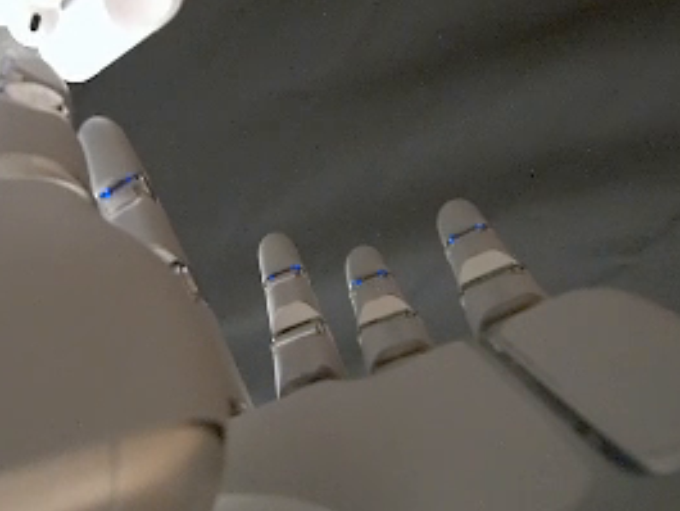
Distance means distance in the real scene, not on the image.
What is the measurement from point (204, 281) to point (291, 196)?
176 millimetres

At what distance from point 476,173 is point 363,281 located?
0.376 metres

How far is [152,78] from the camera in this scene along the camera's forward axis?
0.706 metres

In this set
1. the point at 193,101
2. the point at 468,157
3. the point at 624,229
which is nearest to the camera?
the point at 624,229

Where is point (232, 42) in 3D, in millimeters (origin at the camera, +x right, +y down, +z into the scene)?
(-125, -221, 628)

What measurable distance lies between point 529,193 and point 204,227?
0.379m

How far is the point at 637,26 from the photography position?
0.436 m

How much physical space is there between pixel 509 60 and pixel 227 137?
315mm

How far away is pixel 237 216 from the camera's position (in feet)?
2.161

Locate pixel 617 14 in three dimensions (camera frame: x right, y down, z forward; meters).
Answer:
(0.190, -0.157, 0.441)

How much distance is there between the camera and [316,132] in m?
0.586

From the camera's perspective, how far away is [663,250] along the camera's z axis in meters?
0.448

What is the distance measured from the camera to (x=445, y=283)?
53.7 centimetres

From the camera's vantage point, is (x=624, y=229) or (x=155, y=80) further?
(x=155, y=80)

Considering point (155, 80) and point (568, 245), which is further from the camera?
point (155, 80)

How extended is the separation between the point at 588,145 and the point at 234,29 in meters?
0.376

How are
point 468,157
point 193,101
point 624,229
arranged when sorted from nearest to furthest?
1. point 624,229
2. point 468,157
3. point 193,101

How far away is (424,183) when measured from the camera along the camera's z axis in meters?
0.533

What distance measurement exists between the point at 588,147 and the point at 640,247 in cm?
7.6

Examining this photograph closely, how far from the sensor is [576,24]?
0.455 m

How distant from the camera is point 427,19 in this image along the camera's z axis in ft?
1.677

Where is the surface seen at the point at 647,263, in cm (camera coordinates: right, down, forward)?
(21.5, 0.5, 45.3)

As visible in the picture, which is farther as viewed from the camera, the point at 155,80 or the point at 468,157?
the point at 155,80
